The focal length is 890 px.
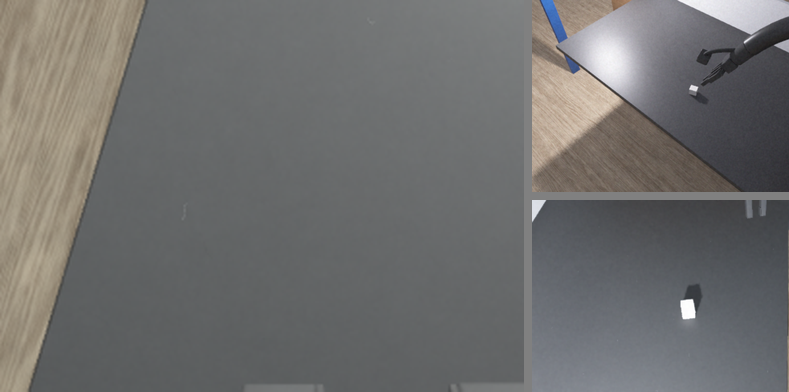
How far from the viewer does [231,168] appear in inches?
14.92

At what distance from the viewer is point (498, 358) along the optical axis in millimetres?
354

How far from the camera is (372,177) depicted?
37.0 centimetres

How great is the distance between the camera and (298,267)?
37.0 cm

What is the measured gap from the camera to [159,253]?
1.242 ft

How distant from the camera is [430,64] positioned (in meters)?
0.373

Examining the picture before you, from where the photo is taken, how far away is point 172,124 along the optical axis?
38.5 centimetres

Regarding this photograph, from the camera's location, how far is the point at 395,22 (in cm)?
37.7
